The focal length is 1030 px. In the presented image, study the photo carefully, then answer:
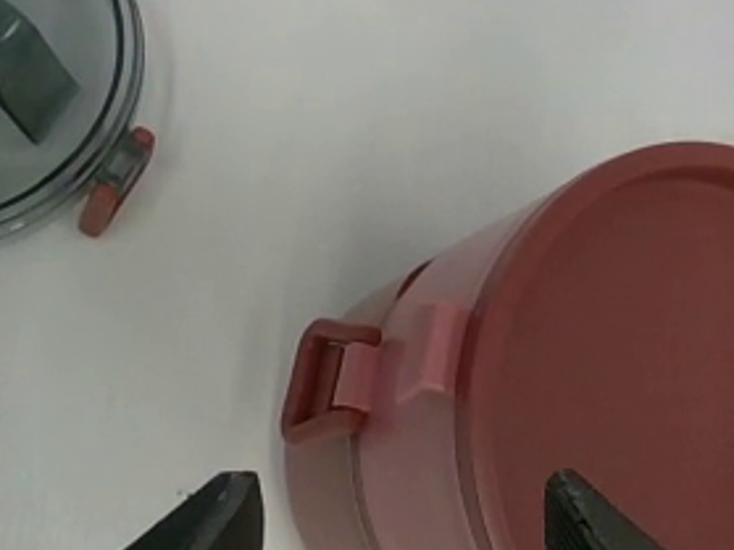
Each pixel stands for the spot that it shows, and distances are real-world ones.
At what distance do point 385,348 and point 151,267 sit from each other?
0.455 ft

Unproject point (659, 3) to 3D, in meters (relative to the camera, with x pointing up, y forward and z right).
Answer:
(0.125, 0.484, 0.135)

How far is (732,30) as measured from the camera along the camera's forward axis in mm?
497

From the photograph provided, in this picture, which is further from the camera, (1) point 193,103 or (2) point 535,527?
(1) point 193,103

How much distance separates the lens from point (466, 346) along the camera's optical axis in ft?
0.750

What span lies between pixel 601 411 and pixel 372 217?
0.182 meters

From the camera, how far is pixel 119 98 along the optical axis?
1.121ft

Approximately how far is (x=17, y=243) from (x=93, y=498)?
91 millimetres

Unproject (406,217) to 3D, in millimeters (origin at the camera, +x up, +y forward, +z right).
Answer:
(22, 414, 16)

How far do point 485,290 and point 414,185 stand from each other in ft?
0.627

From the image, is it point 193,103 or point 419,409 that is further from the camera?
point 193,103

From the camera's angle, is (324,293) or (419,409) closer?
(419,409)

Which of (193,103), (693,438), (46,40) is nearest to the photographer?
(693,438)

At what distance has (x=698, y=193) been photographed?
267 millimetres

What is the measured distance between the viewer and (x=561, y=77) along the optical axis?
45.5 centimetres

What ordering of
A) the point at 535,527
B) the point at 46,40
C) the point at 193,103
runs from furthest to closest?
1. the point at 193,103
2. the point at 46,40
3. the point at 535,527

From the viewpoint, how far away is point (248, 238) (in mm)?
388

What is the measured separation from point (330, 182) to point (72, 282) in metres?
0.106

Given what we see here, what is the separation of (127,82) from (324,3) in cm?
10.8

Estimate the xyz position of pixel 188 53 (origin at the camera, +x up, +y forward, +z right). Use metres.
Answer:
(0.082, 0.395, -0.067)

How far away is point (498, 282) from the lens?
230 millimetres

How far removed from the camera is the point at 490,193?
430 mm

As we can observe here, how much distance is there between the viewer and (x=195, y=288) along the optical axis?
0.377 metres
